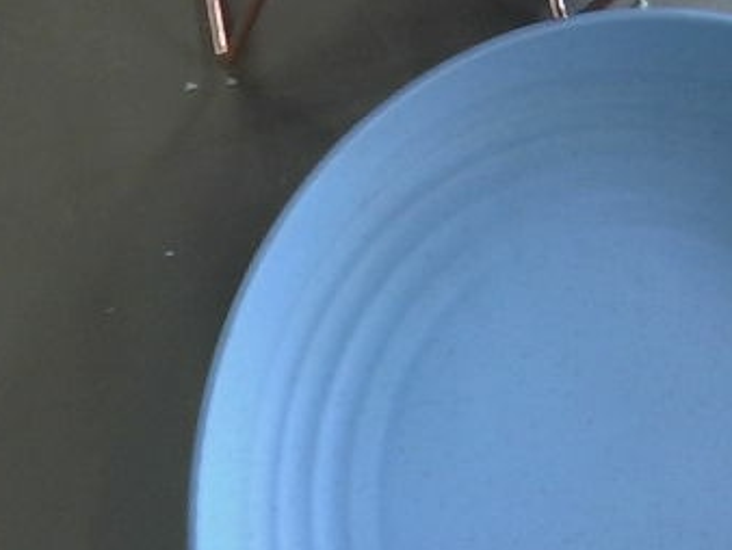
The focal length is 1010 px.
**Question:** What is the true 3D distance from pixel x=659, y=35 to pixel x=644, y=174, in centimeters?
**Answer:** 3.6

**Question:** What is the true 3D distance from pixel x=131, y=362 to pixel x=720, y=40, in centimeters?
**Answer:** 15.7

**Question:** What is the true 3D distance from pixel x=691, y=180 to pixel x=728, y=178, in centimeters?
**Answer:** 0.9

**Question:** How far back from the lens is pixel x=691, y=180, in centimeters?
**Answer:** 26.7

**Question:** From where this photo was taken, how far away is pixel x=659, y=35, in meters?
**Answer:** 0.244

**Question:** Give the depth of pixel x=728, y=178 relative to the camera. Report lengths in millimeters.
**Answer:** 268

